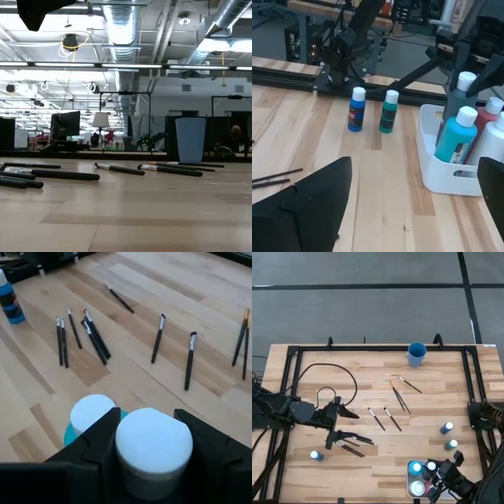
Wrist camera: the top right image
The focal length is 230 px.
<question>In this camera frame, is the white tray @ 443,177 above or below where the gripper is pointing, i.e. should it move up or down?</question>
<answer>down</answer>
<question>What is the current distance between the fingertips and the white cap @ 467,80? [cm]</question>
<answer>27.7 cm</answer>
<question>How far must the fingertips go to be at the green bottle @ 389,113? [cm]</question>
<answer>40.6 cm</answer>
<question>Sideways distance, fingertips to the white tray @ 443,177? [cm]</question>
<answer>6.6 cm to the right</answer>
<question>If we only count the gripper's forward direction, how far is the white tray @ 443,177 from the fingertips? [cm]</question>
<answer>24.3 cm</answer>
